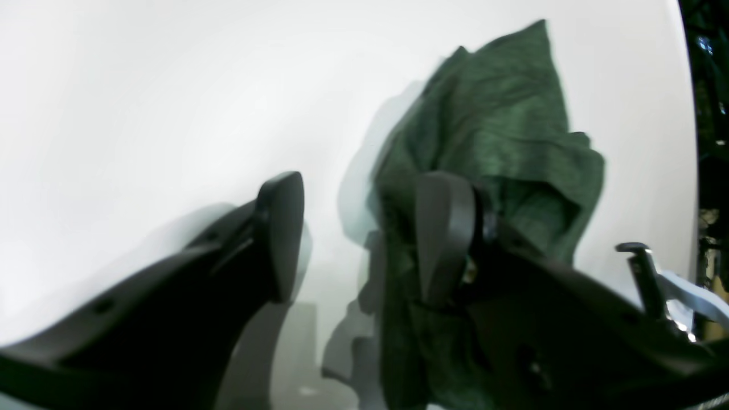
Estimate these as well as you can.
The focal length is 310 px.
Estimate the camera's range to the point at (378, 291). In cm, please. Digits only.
18.6
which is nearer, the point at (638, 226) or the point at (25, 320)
point at (25, 320)
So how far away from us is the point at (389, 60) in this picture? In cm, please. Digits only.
19.1
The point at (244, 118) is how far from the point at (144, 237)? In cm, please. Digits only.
6.8
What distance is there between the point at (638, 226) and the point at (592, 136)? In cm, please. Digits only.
15.9
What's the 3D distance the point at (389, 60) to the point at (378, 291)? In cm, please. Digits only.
14.1
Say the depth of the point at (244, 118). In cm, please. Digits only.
14.7
